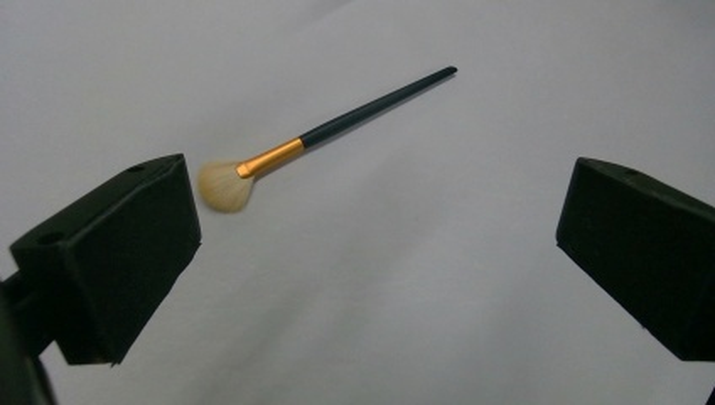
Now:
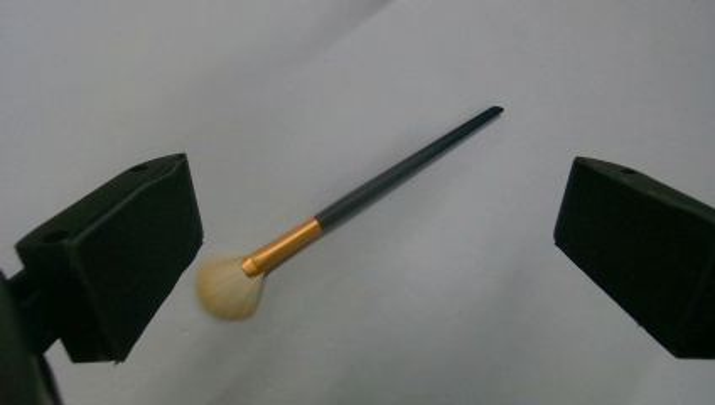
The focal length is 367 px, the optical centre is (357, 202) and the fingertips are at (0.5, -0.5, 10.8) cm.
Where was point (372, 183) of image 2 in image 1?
[346, 115]
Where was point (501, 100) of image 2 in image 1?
[456, 62]
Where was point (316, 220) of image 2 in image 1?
[299, 138]
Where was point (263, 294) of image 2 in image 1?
[253, 195]
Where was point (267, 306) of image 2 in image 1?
[255, 206]
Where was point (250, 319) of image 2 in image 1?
[240, 214]
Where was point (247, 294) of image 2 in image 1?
[239, 191]
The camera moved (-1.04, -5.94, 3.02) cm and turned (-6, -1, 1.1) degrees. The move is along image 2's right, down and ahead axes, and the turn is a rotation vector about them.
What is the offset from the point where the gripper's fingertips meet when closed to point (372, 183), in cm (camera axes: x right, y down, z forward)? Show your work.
In image 1: (346, 115)
Lens distortion: small
Without the rotation = (346, 115) rotated by (6, 1, -1.1) degrees = (350, 73)
Parallax in y = 73 - 183 = -110 px
Pixels from centre = 73 - 202 = -129 px
Depth = (focal length * move down - pixels from centre * move ahead) / parallax = (367 * (-5.94) - (-129) * 3.02) / (-110) = (-2179.98 - (-389.58)) / (-110) = -1790.4 / (-110) = 16.3 cm
Right of the camera = (x - centre x) * depth / focal length = (372 - 357) * 16.3 / 367 = 0.7 cm
Down from the camera = (y - centre y) * depth / focal length = (183 - 202) * 16.3 / 367 = -0.8 cm
Offset = (right, down, depth) - fingertips = (0.7, -0.8, 16.3) - (0.5, -0.5, 10.8) = (0.2, -0.3, 5.5) cm
Would closing now pinch that exact spot? no
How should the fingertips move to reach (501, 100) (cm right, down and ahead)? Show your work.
In image 1: (456, 62)
Lens distortion: small
Without the rotation = (456, 62) rotated by (6, 1, -1.1) degrees = (465, 13)
Parallax in y = 13 - 100 = -87 px
Pixels from centre = 13 - 202 = -189 px
Depth = (focal length * move down - pixels from centre * move ahead) / parallax = (367 * (-5.94) - (-189) * 3.02) / (-87) = (-2179.98 - (-570.78)) / (-87) = -1609.2 / (-87) = 18.5 cm
Right of the camera = (x - centre x) * depth / focal length = (501 - 357) * 18.5 / 367 = 7.3 cm
Down from the camera = (y - centre y) * depth / focal length = (100 - 202) * 18.5 / 367 = -5.1 cm
Offset = (right, down, depth) - fingertips = (7.3, -5.1, 18.5) - (0.5, -0.5, 10.8) = (6.8, -4.6, 7.7) cm
Would closing now pinch that exact spot? no
